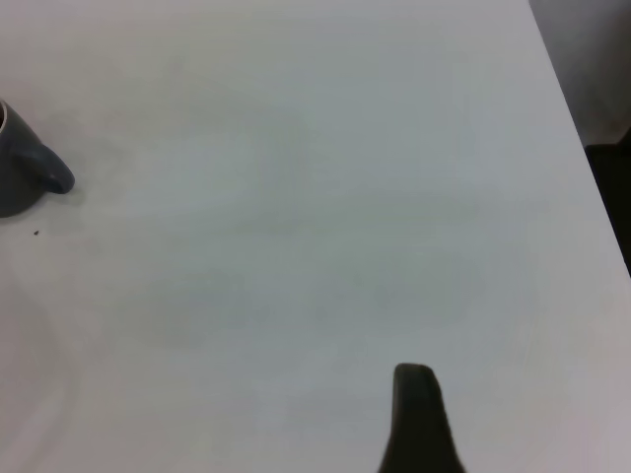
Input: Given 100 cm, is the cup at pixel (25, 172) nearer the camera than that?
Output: Yes
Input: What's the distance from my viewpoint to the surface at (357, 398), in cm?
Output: Approx. 47.9 cm
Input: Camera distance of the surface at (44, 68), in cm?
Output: Approx. 66.3 cm
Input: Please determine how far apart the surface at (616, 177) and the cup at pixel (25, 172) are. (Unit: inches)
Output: Approx. 40.6 in
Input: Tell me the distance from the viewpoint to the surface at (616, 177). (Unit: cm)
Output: Approx. 114.6 cm
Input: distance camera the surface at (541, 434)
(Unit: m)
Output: Approx. 0.466 m
